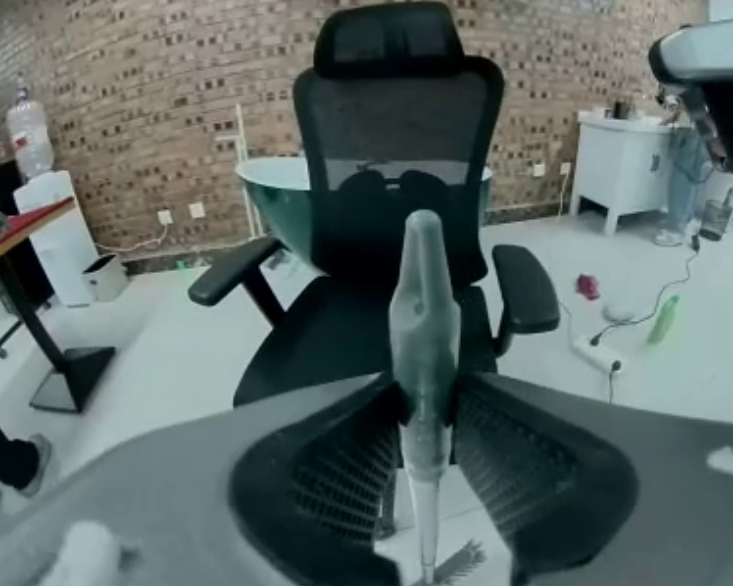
How far is the point at (x=453, y=240) from where the picture was taken?
A. 669 mm B. 360 mm

A

Let me know the depth of the point at (x=463, y=116).
A. 549 mm B. 265 mm

A

Please determine whether the point at (x=500, y=63) is closer to the camera than the point at (x=293, y=95).
A. Yes B. No

B

What distance separates the point at (x=151, y=283) from the camera?
A. 1822 mm B. 3874 mm C. 8236 mm

A

Where along the depth axis is the point at (x=524, y=196), counting from the camera?
A. 1794 mm B. 3303 mm

A

Estimate the camera's range to the point at (x=428, y=26).
A. 442 mm B. 673 mm C. 290 mm

A

need distance the point at (x=500, y=63) to the point at (x=151, y=283)
A. 5370 mm B. 1262 mm C. 11076 mm D. 2603 mm

D

How far from the point at (x=293, y=95) is the point at (x=524, y=196)?
A. 384 mm B. 1751 mm C. 180 mm D. 820 mm

B

